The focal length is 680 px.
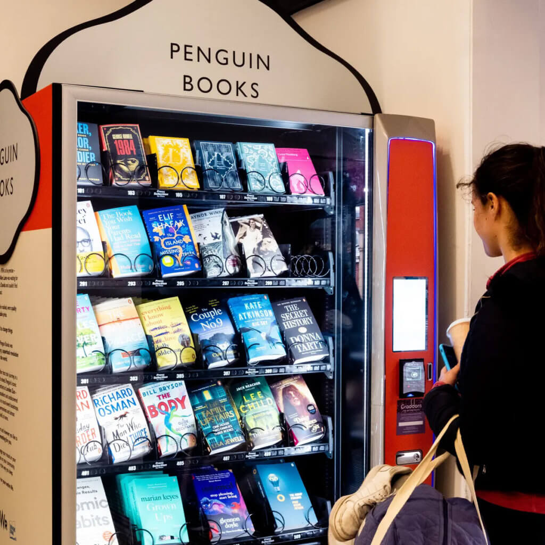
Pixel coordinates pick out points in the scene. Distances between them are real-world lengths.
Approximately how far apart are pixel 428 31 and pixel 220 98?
3.10 feet

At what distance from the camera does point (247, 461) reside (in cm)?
276

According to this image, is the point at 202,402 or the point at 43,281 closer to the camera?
the point at 43,281

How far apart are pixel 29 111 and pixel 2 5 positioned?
1.19 meters

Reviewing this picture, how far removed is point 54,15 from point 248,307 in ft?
5.61

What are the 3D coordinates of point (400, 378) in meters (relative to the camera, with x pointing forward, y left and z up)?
(2.52, -0.48, -0.39)

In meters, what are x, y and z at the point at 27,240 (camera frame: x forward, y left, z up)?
(2.24, 0.81, 0.11)

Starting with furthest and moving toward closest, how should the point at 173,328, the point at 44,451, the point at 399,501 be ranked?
the point at 173,328 → the point at 44,451 → the point at 399,501

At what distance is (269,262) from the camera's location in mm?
2662

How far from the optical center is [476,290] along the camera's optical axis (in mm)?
2641

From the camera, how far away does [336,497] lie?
2.67 meters

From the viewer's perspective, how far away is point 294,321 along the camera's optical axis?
2.76 m

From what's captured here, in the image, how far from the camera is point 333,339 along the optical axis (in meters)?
2.69

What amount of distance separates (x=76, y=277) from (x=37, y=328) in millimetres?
239

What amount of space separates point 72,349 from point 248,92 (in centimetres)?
122

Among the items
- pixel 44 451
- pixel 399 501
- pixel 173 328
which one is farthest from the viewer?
pixel 173 328

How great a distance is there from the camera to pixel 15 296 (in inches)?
92.4

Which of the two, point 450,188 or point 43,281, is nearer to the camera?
point 43,281

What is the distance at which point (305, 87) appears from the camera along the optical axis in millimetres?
2734

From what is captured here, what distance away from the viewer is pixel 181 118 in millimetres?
2281

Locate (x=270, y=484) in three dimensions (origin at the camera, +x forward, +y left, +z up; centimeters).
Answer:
(268, 1, -84)

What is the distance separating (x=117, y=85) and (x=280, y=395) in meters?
1.35
